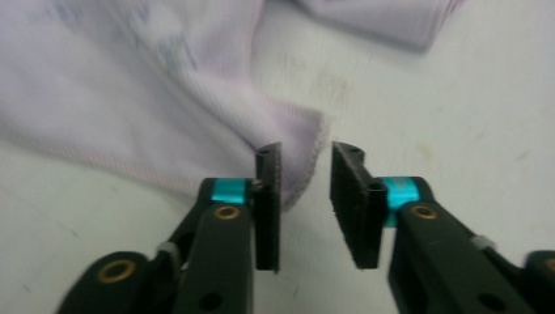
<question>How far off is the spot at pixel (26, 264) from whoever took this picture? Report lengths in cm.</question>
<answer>I'd estimate 11.5 cm.</answer>
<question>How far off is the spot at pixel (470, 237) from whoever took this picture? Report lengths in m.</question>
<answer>It's 0.062 m away.</answer>
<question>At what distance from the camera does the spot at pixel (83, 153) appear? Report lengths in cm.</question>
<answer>13.2 cm, roughly.</answer>
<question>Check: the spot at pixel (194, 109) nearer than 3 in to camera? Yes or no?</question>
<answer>No</answer>
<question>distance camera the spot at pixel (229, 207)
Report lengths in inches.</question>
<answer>Looks like 2.8 in.</answer>
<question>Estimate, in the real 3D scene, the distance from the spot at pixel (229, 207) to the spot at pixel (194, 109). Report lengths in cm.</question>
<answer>My estimate is 7.9 cm.</answer>
